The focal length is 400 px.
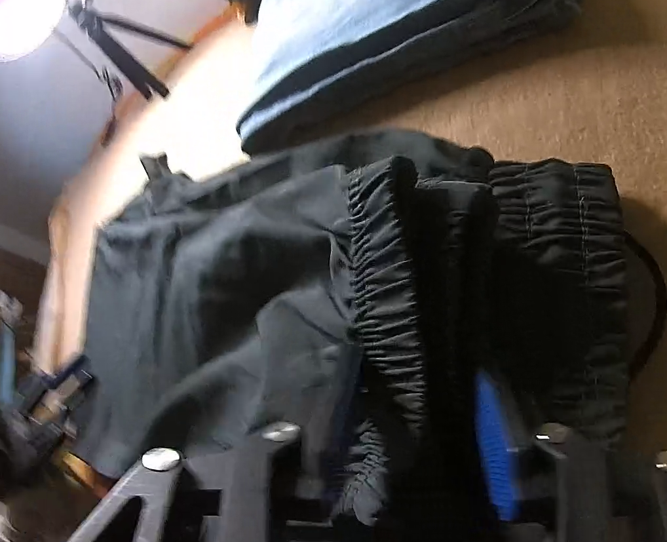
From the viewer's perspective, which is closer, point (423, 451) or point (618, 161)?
point (423, 451)

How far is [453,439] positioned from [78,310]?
0.566 meters

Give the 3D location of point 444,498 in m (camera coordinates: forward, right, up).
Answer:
(0.101, 0.029, -0.067)

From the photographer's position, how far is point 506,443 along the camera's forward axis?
69mm

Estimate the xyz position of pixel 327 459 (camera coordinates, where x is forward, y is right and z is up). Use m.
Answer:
(0.075, -0.002, -0.038)

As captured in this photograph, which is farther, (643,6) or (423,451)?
(643,6)

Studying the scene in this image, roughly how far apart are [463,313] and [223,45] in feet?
1.549

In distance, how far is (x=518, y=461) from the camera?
64 mm

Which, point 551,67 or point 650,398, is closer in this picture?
point 650,398

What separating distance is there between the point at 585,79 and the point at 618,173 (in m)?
0.060

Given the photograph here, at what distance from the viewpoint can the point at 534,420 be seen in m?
0.076

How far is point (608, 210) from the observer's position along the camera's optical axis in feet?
0.366

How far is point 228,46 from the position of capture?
1.377ft

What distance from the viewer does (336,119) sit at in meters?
0.257

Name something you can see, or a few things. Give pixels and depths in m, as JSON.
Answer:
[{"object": "bunched waistband", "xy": [386, 269], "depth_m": 0.107}]

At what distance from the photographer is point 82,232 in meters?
0.582

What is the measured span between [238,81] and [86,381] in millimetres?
330

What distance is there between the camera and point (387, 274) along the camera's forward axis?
10.7cm
